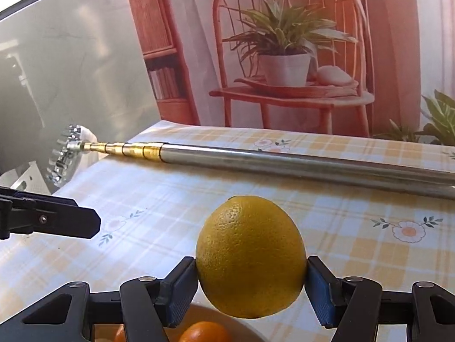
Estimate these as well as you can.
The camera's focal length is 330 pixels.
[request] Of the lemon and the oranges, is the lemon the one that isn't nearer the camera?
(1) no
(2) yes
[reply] (1) no
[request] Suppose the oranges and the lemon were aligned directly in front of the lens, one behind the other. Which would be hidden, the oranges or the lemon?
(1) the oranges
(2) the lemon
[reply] (1) the oranges
